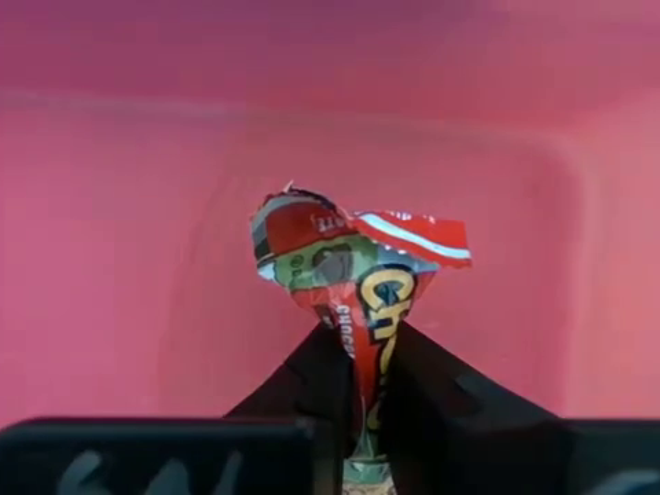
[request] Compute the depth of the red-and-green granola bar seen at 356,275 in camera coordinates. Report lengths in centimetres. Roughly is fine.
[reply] 8 cm from the camera.
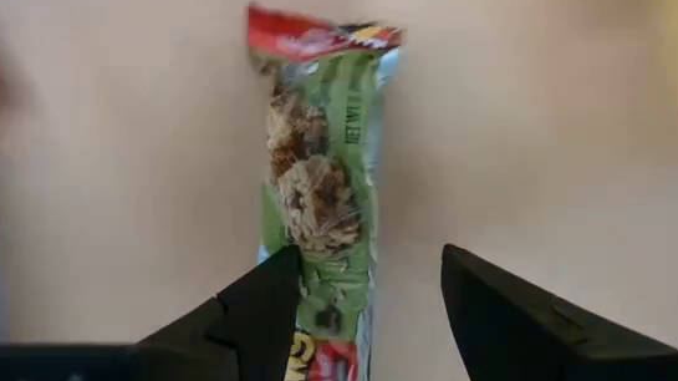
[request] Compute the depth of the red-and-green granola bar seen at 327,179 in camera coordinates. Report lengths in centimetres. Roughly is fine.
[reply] 10 cm from the camera.
